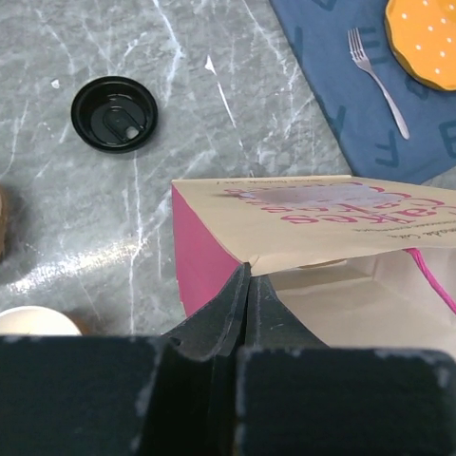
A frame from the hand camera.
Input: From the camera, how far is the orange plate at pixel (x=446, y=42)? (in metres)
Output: 0.549 m.
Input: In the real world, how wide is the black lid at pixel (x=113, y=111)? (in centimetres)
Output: 8.8 cm.
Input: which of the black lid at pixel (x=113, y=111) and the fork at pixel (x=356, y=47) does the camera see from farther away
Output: The fork.
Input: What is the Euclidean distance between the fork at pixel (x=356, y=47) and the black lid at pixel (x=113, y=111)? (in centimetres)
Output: 33.3 cm.
